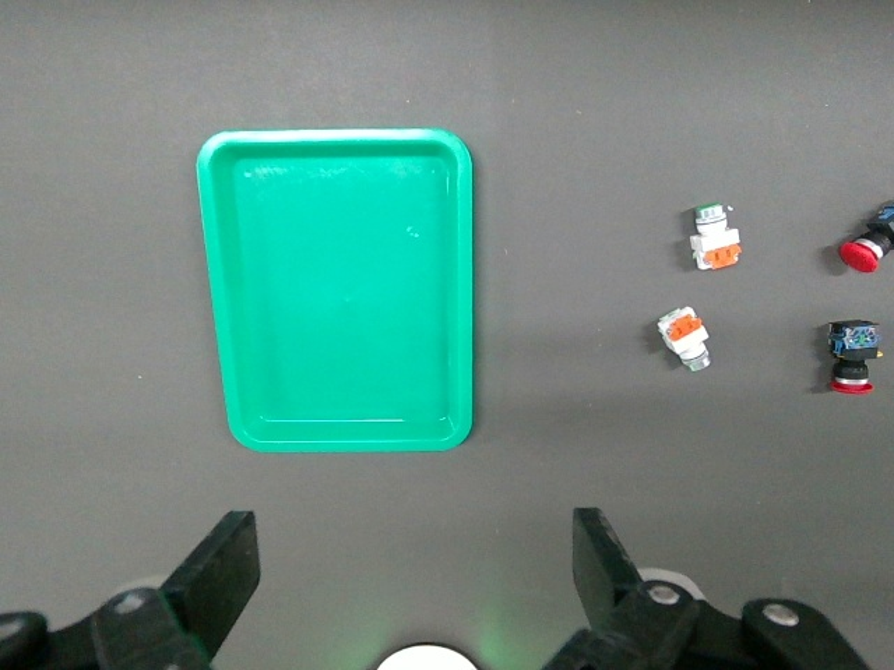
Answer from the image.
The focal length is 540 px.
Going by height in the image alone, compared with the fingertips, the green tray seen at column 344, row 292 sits higher.
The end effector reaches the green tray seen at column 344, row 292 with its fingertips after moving 10.4 centimetres to the left, 7.7 centimetres up and 41.9 centimetres forward.
